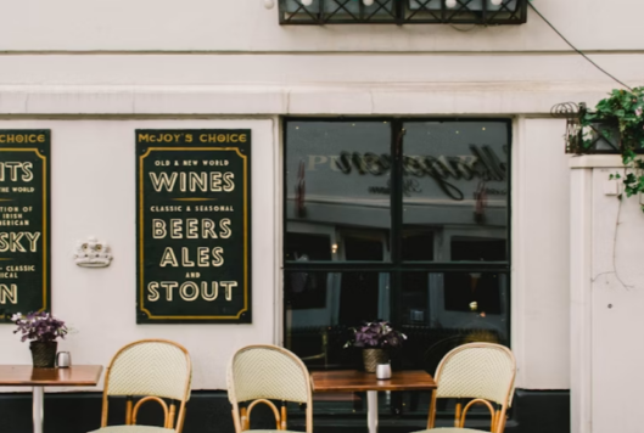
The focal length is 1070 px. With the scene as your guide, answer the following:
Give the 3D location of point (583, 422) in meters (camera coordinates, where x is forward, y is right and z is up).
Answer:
(7.11, 1.73, -1.37)

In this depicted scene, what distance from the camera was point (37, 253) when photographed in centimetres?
742

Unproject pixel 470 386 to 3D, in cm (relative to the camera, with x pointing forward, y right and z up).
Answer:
(724, 100, -115)

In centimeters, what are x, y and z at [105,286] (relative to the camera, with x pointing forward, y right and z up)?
(744, -153, -49)

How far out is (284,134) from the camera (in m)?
7.64

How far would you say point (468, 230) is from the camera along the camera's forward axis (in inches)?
304

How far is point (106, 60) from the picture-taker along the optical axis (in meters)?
7.51

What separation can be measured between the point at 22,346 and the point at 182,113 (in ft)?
6.51

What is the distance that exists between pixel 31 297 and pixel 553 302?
366cm

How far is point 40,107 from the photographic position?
740 cm

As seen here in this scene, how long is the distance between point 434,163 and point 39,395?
318 centimetres

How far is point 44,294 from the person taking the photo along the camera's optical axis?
7404 millimetres

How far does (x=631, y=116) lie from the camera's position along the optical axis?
7.08 meters

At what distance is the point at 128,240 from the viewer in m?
7.46

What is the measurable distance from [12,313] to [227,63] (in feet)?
7.60

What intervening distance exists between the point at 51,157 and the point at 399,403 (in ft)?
9.96

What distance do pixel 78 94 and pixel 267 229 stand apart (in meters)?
1.62

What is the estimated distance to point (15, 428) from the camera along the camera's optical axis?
23.9 feet
